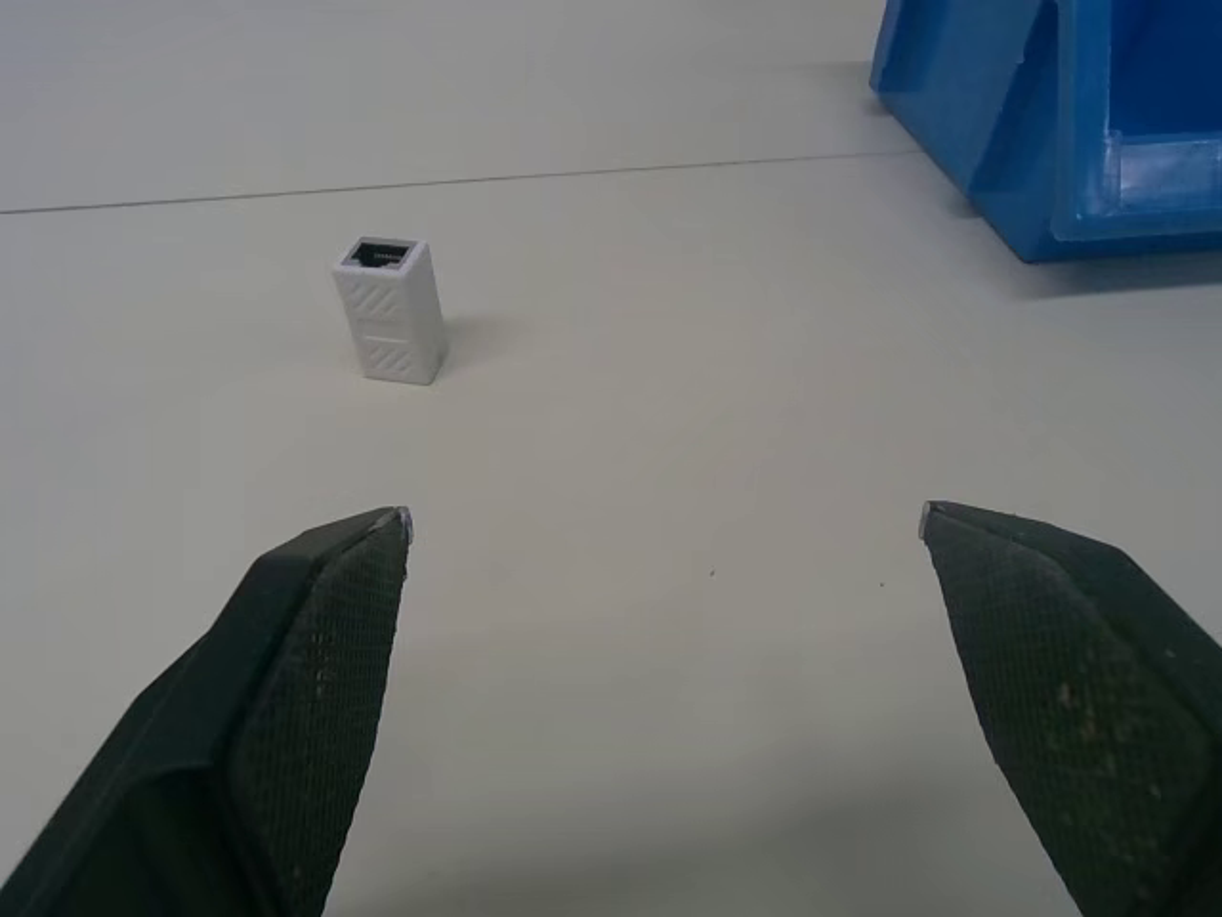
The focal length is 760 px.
### Width across the coupler, please.
3 cm

### So how far away from us is the coupler in this picture?
21 cm

### What's the physical length of the coupler?
4 cm

